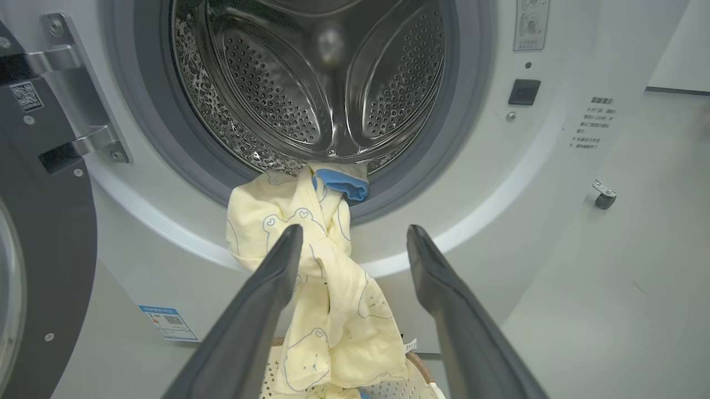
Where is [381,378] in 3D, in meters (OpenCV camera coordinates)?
(0.035, 0.256, 0.371)

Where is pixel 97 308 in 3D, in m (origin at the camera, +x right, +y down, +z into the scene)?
(-0.537, 0.241, 0.537)

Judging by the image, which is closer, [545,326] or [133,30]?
[133,30]

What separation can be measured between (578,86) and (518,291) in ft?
0.90

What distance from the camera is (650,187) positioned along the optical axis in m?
1.01

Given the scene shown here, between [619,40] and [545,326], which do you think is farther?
[545,326]

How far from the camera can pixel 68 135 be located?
223 millimetres

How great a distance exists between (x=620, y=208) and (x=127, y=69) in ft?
4.26

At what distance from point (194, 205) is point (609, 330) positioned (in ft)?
2.65

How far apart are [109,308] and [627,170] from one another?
178.5 centimetres

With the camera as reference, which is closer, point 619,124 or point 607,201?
point 619,124

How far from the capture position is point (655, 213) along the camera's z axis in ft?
2.88

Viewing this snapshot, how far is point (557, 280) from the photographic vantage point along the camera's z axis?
647 millimetres

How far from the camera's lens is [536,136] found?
0.25m

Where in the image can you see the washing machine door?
[39, 260]

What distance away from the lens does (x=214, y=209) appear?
322mm

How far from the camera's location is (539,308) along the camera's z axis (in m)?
0.59

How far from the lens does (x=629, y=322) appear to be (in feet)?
1.85
